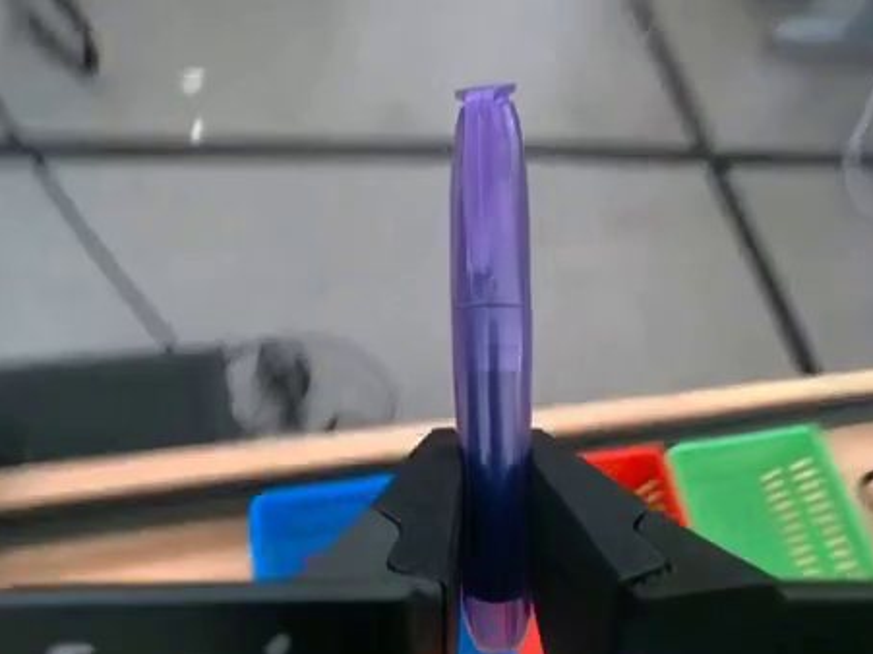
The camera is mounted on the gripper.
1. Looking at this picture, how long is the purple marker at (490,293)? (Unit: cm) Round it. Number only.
9
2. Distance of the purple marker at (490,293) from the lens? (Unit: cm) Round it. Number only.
9
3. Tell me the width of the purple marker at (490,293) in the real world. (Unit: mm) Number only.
12
